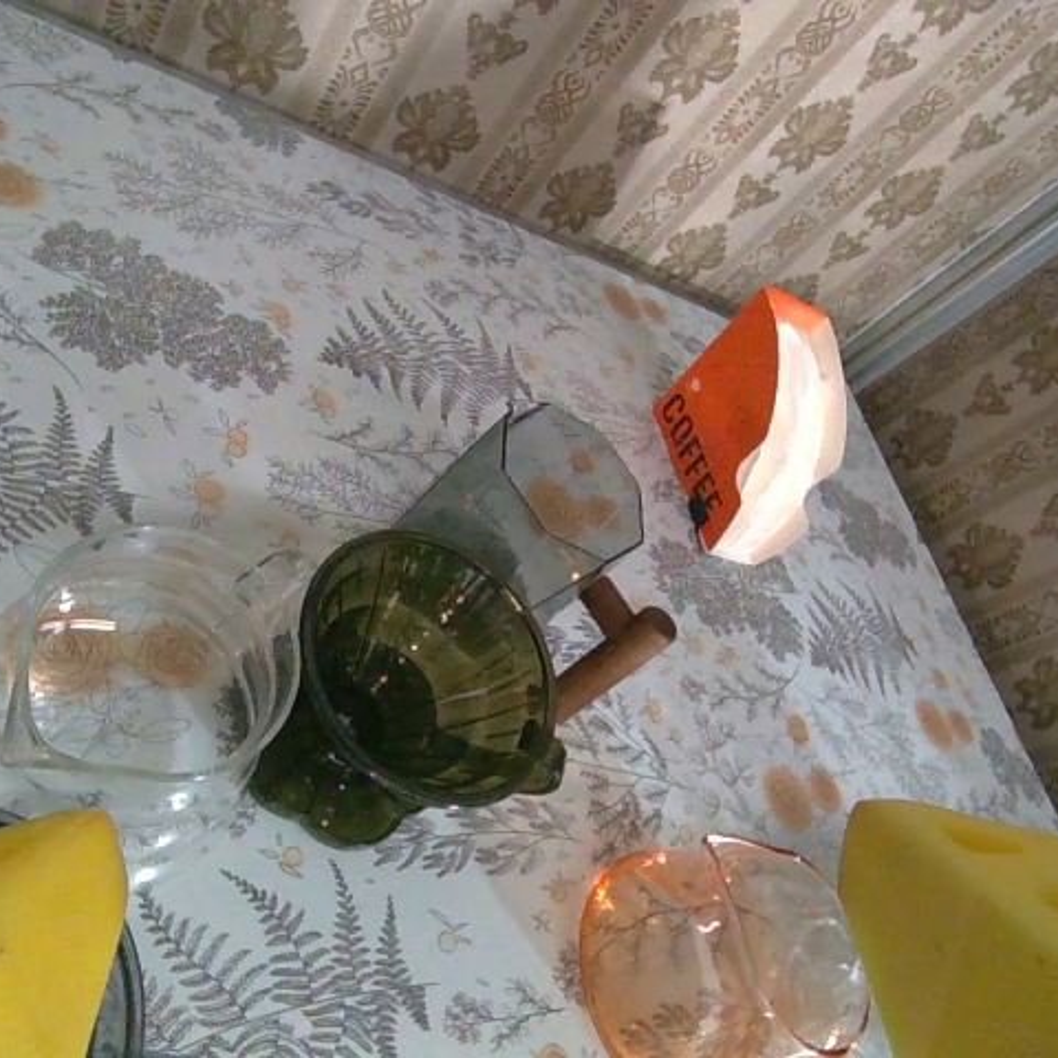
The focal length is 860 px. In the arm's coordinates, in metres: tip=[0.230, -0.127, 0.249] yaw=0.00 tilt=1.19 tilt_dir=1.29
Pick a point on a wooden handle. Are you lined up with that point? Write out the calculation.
Wooden handle: pixel (613, 651)
Where the gripper would land if it went straight down: below the image
Error right in the image ≈ 0.185 m
Error up in the image ≈ 0.158 m
Image right, in the arm's axes = (cos(yaw), sin(yaw)) = (cos(0.00), sin(0.00)) = (1.000, 0.000)
Image up, in the arm's axes = (-sin(yaw), cos(yaw)) = (0.000, 1.000)
Move = error right × image right + error up × image up = 0.185 × (1.000, 0.000) + 0.158 × (0.000, 1.000) = (0.185, 0.158) m
Goal = tip + move = (0.230, -0.127) + (0.185, 0.158) = (0.415, 0.031) m
Length of the move = √(0.185² + 0.158²) = 0.243 m
Lined up (within 0.02 m)? 0.243 ≥ 0.02, so no
